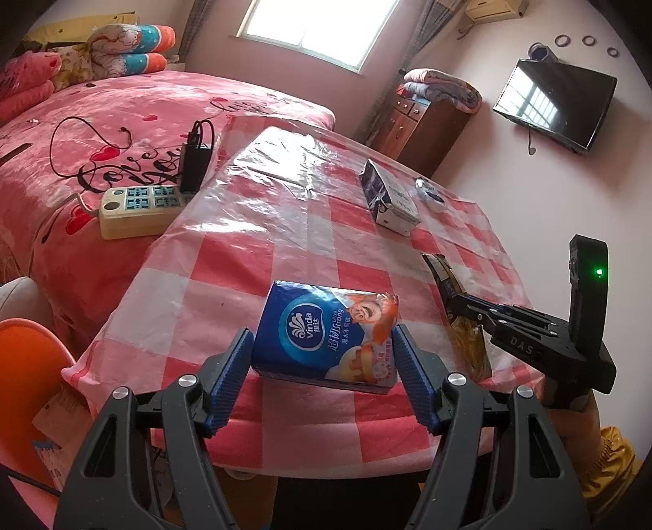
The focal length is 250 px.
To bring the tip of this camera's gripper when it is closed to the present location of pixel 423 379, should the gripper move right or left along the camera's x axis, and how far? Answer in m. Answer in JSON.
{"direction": "right", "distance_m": 0.036}

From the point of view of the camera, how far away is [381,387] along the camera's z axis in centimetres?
10.7

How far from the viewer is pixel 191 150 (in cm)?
27.9

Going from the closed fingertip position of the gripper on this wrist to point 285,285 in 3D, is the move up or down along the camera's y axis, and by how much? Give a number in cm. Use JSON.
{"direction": "up", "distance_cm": 2.4}

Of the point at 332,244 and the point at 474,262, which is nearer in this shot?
the point at 332,244

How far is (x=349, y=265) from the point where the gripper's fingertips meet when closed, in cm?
10.2

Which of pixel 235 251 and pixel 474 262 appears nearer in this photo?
pixel 235 251

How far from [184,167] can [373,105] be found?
257.6 centimetres

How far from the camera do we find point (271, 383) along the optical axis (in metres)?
0.129

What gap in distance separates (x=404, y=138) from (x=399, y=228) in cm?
159.5

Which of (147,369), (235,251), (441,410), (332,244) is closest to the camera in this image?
(441,410)

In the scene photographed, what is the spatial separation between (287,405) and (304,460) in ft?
0.110

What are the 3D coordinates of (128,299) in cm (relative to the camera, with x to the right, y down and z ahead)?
(-12.2, 2.1, 12.1)

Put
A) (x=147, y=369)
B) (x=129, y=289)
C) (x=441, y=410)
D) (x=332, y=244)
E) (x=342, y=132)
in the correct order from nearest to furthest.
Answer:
(x=441, y=410) < (x=147, y=369) < (x=129, y=289) < (x=332, y=244) < (x=342, y=132)

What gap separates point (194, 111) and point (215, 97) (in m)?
0.261

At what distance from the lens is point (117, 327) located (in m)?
0.107

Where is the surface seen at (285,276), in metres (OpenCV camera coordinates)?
(-0.027, 0.007, 0.185)

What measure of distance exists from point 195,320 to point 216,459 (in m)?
0.082

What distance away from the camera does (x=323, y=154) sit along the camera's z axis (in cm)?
39.0

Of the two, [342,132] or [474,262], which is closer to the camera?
[474,262]

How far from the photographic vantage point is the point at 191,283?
0.148m

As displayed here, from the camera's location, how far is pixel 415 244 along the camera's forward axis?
1.002ft

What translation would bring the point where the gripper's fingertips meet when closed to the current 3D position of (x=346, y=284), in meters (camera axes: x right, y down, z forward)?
(0.021, -0.020, 0.076)

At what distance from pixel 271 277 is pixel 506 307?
226 millimetres

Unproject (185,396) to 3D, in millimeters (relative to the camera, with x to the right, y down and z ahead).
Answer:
(-45, 42, 64)

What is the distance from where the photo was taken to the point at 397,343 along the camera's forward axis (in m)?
0.108

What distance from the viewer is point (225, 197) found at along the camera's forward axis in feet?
0.708
